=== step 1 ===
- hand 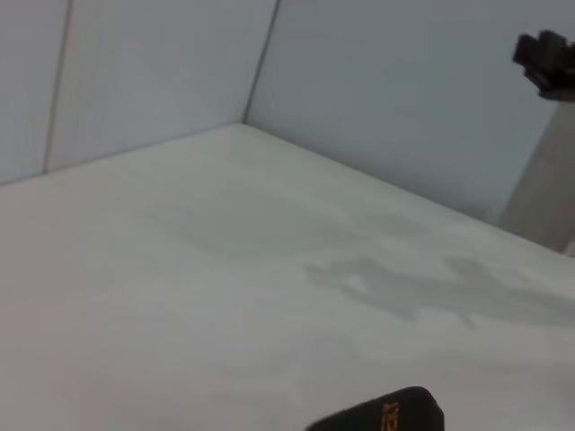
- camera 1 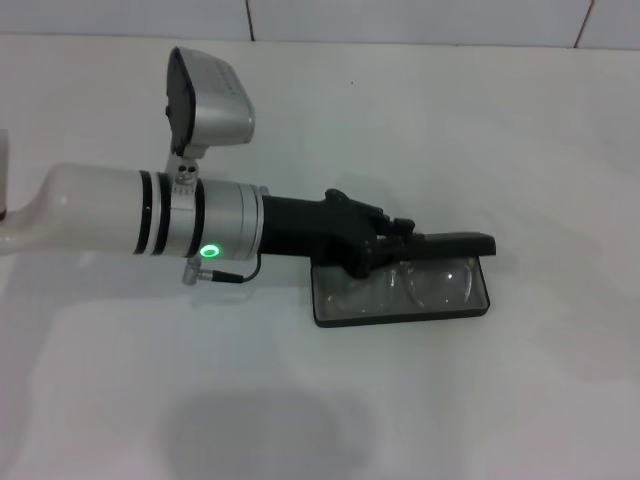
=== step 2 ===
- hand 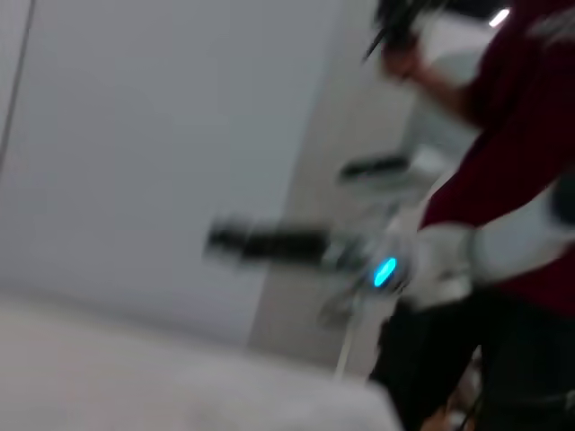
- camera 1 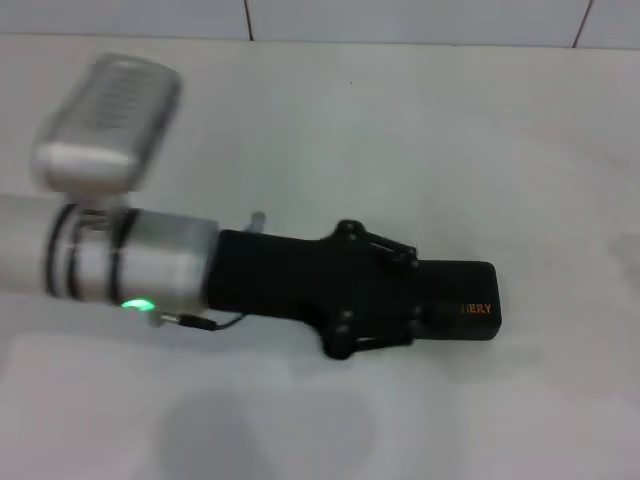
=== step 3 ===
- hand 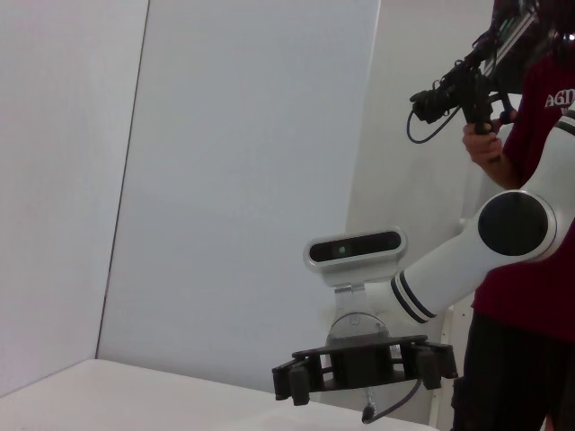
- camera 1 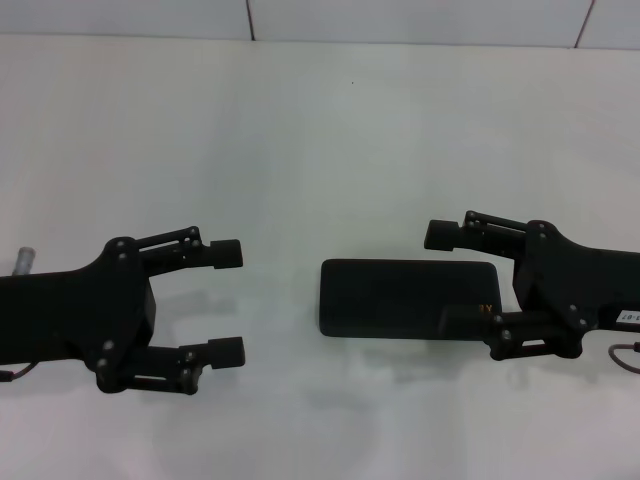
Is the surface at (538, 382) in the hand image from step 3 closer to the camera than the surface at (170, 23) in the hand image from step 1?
nope

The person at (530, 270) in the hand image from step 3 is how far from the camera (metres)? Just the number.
1.024

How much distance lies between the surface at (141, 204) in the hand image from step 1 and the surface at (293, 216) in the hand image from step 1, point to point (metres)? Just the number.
0.151

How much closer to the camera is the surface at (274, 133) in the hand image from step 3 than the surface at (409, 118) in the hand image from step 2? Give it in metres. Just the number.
0.785

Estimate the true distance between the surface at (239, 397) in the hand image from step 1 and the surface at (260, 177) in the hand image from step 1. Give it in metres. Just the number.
0.337

